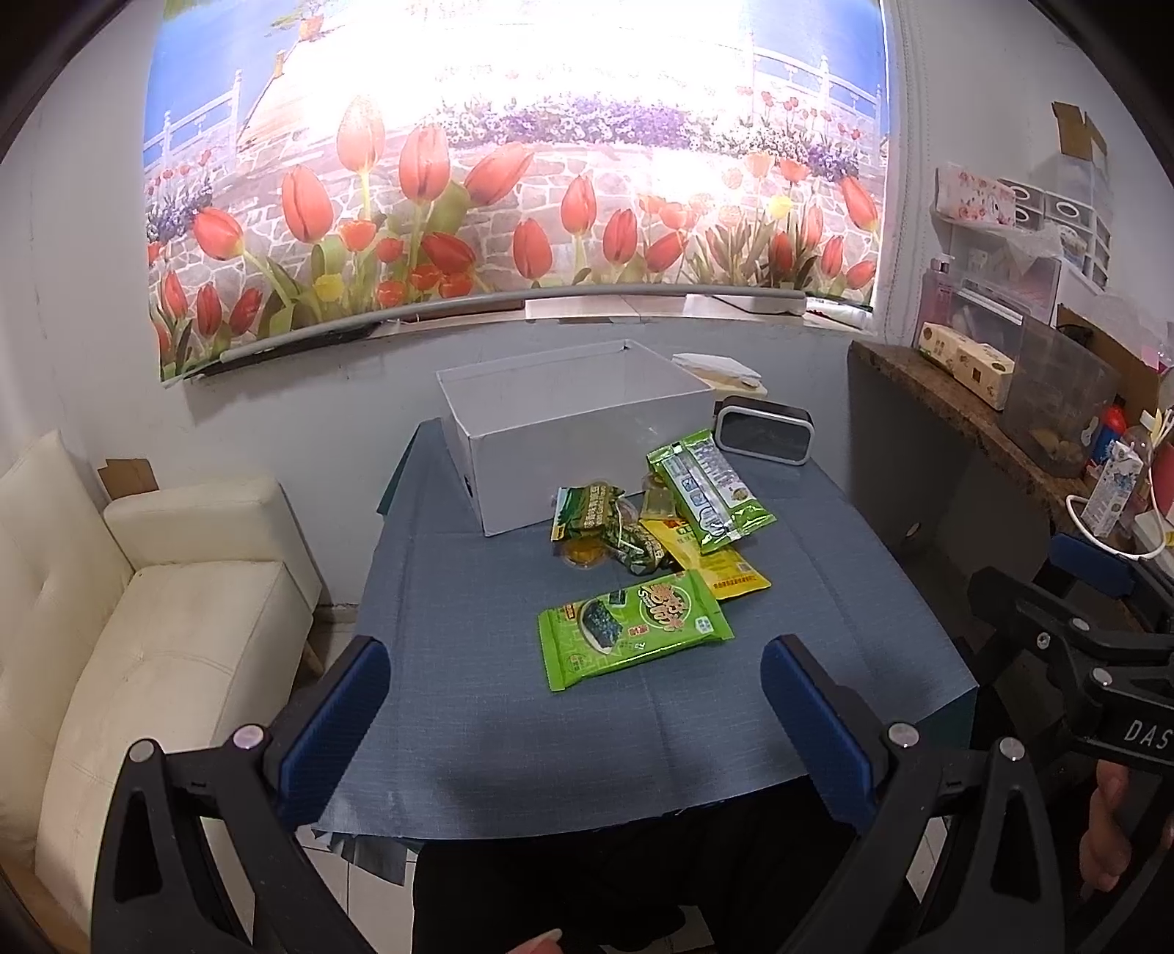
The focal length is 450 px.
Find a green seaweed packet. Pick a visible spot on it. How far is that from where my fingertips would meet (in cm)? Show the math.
Where the fingertips would meet: pixel (578, 625), depth ≈ 13.1 cm
Green seaweed packet: pixel (625, 627), depth ≈ 35.4 cm
Ahead = object depth − fingertip depth = 35.4 − 13.1 = 22.3 cm
Right of the fingertips ≈ 3.8 cm
Down from the fingertips ≈ 6.2 cm
Straight-line distance = √(ahead² + right² + down²) = √(22.3² + 3.8² + 6.2²) = 23.5 cm
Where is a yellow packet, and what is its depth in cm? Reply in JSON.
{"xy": [727, 574], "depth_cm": 40.0}
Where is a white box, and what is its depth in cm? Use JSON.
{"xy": [532, 425], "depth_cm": 41.8}
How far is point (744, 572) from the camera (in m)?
0.409
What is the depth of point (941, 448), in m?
0.991
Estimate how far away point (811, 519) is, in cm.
48.9
